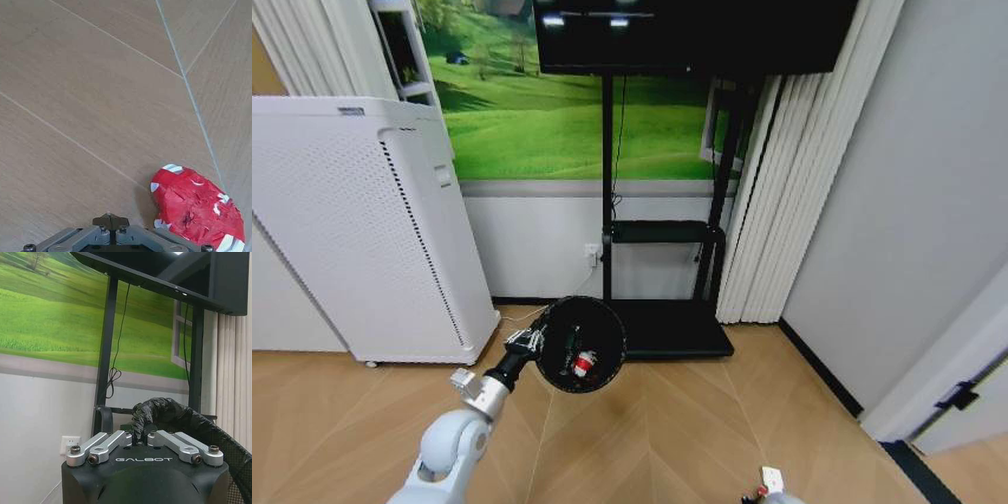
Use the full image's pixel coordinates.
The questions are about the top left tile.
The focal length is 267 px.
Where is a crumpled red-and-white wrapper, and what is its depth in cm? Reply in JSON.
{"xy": [196, 213], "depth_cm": 22.1}
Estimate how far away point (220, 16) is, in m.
0.35
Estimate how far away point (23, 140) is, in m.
0.27
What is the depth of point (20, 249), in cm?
23.4
